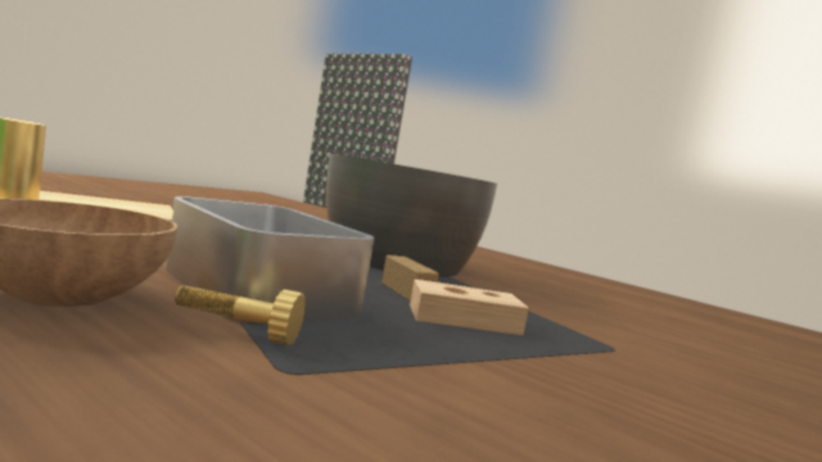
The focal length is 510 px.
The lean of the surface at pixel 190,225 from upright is 0 degrees.
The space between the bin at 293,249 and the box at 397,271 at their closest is 0.050 m.
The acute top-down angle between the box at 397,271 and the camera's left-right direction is 62 degrees.
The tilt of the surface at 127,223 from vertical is 8 degrees.
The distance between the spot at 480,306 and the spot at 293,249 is 0.121 m.
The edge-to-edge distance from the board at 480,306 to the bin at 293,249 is 0.034 m.
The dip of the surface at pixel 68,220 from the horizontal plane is 79 degrees.
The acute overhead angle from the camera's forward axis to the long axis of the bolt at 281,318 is 85 degrees.
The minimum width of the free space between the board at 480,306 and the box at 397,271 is 0.005 m.
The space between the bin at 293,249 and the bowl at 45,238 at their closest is 0.014 m.
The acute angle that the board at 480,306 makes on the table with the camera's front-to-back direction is 82 degrees.
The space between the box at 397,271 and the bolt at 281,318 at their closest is 0.115 m.
